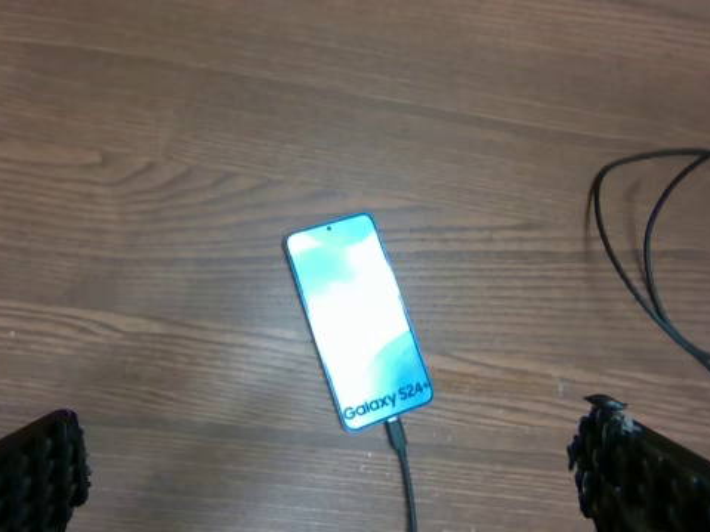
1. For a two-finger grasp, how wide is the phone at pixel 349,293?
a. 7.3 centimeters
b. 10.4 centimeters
a
